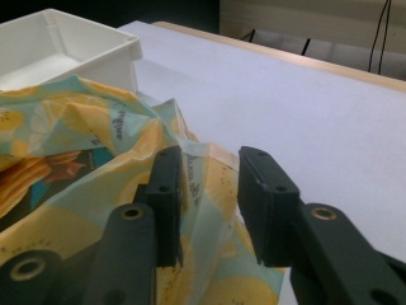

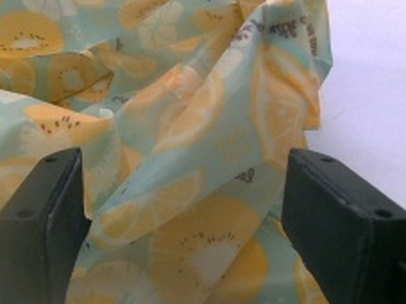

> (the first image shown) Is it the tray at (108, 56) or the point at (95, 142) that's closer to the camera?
The point at (95, 142)
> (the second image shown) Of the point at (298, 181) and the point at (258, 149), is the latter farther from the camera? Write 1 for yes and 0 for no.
1
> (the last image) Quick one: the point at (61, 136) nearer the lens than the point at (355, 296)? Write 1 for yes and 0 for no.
0
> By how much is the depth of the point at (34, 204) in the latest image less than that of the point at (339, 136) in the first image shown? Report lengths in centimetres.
21.5 centimetres
